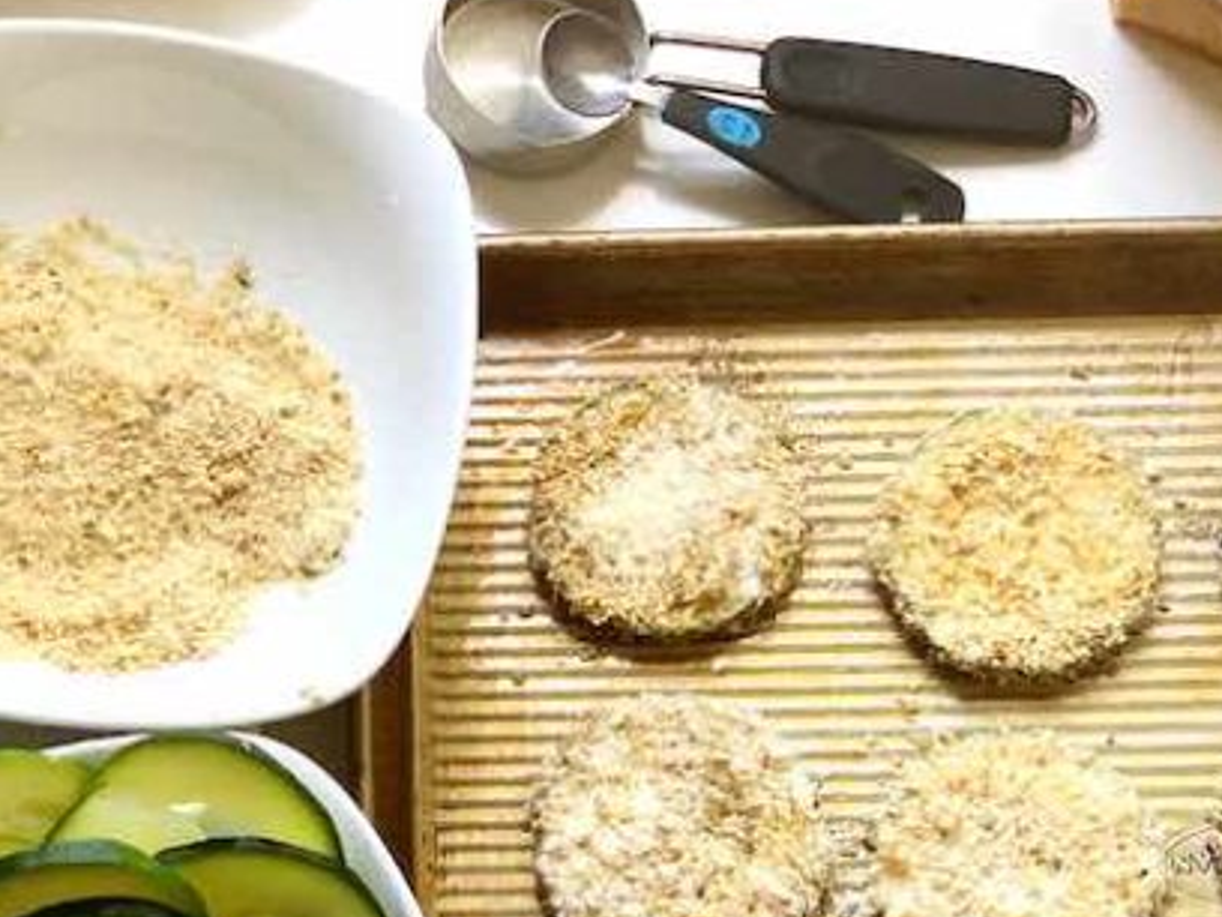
How far into the scene is the metal measuring scoop at x=780, y=127, counting from the camera? Use inches.
Answer:
around 33.2 in
Looking at this picture, how long is the metal measuring scoop at x=780, y=127? Use inches.
Answer:
around 6.0 in
What depth would a depth sensor at the camera report for the bowl of breadcrumbs at x=94, y=379? Use inches.
Answer:
around 32.0 in
Estimate how far the metal measuring scoop at x=780, y=127 lies from the bowl of breadcrumbs at x=94, y=379 in the physical scene. Use inches.
Answer:
around 6.8 in
